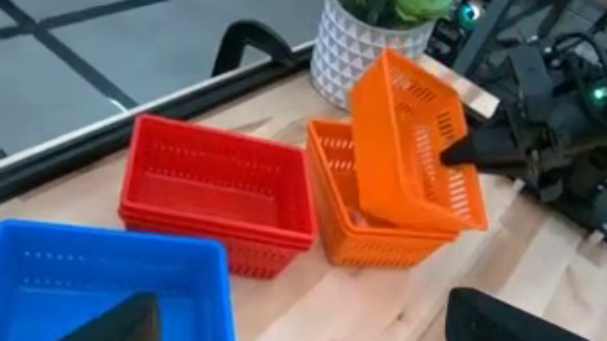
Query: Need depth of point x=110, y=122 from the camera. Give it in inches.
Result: Maybe 22.5 in.
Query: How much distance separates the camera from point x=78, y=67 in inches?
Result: Its depth is about 90.4 in.
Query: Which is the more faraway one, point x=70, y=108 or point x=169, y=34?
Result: Looks like point x=169, y=34.
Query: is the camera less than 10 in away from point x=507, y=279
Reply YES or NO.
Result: NO
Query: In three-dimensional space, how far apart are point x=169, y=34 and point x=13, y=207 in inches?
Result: Looks like 95.5 in.
